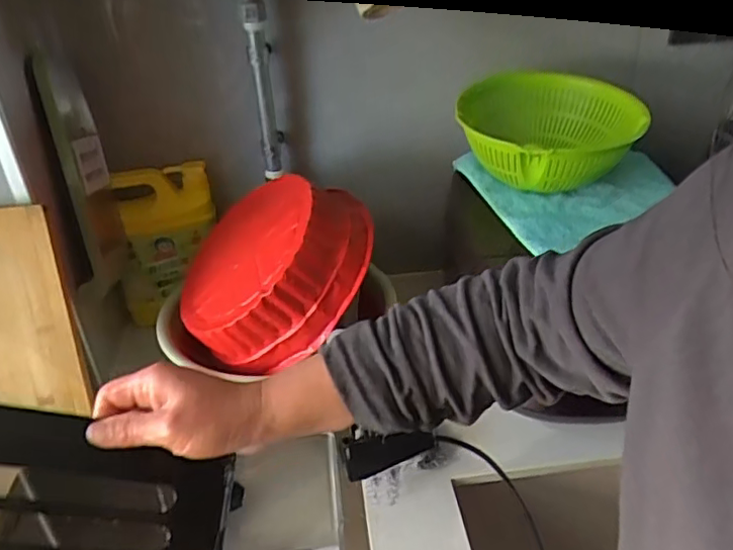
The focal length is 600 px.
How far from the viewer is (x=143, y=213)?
2.491ft

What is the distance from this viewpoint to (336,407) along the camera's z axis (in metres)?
0.42

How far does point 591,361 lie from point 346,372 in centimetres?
16.1

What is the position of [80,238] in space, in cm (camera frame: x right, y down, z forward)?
(-34.8, -4.5, 73.3)

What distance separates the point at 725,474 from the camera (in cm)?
24.0

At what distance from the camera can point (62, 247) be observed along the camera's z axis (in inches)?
28.93

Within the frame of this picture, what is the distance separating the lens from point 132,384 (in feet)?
1.35

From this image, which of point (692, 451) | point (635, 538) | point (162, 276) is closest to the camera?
point (692, 451)

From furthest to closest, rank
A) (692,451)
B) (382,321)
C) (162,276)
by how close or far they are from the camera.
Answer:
(162,276) → (382,321) → (692,451)

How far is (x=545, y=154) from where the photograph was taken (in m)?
0.61

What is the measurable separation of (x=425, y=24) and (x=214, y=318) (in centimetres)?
43.3

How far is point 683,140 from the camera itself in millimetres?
796

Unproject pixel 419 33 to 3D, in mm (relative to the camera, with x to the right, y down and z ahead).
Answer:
(65, -299, 747)

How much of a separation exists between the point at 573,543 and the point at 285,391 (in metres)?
0.58

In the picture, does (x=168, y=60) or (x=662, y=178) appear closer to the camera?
(x=168, y=60)

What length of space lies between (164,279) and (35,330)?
0.713 feet

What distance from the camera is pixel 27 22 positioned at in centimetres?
61.0

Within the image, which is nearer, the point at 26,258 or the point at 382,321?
the point at 382,321

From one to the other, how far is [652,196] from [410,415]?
0.45m

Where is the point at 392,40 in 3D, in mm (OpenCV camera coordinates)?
(31, -278, 716)

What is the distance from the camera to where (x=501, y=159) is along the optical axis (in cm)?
65.7

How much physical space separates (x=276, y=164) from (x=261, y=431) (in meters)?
0.46
